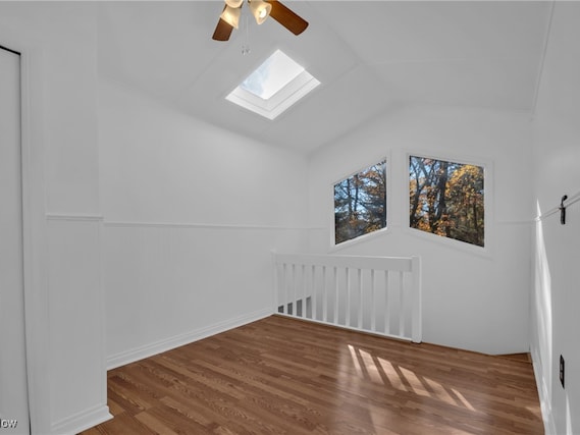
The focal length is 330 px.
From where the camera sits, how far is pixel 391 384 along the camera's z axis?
2.31 meters

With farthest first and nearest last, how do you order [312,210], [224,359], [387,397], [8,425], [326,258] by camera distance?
[312,210], [326,258], [224,359], [387,397], [8,425]

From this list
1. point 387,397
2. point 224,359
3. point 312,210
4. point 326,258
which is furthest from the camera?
point 312,210

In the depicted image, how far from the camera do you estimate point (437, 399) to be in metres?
2.11

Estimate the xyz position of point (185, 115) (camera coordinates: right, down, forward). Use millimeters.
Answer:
(-1046, -1015, 3276)

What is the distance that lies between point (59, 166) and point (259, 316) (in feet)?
9.29

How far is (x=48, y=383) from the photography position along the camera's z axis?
1705 millimetres

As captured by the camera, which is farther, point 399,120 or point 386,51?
point 399,120

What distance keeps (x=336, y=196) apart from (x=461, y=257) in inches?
73.6

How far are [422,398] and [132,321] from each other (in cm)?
228

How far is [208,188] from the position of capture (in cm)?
350

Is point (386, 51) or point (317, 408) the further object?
point (386, 51)

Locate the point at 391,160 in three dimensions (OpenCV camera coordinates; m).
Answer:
(1.36, -0.76, 4.42)

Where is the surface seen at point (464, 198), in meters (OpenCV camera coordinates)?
(2.14, -0.24, 4.08)

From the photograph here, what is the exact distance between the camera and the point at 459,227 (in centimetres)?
407

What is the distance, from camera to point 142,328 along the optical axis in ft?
9.23

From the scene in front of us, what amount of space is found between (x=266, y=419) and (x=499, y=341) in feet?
10.1

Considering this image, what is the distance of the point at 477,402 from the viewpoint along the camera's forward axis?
208cm

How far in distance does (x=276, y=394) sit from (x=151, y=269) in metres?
1.53

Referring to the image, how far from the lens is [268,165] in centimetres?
437

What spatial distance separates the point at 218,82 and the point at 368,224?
277 centimetres

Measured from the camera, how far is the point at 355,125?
4620mm

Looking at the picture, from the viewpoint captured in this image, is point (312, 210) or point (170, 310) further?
point (312, 210)
